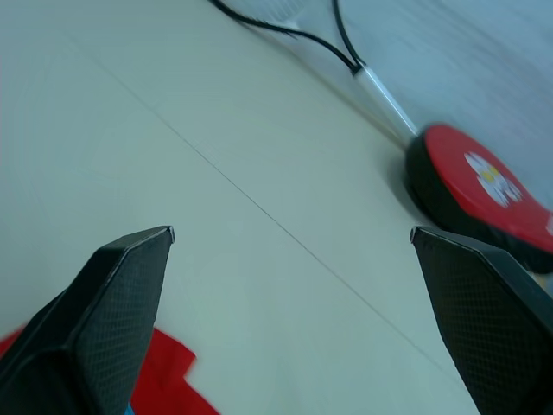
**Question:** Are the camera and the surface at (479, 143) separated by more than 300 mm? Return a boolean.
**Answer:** True

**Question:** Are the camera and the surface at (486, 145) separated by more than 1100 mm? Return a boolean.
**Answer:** False

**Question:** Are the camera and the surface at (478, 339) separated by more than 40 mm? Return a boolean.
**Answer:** True

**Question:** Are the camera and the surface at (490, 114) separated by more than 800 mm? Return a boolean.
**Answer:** False

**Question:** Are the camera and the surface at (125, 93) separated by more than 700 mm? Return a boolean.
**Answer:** False

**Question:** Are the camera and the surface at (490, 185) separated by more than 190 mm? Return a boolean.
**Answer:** True

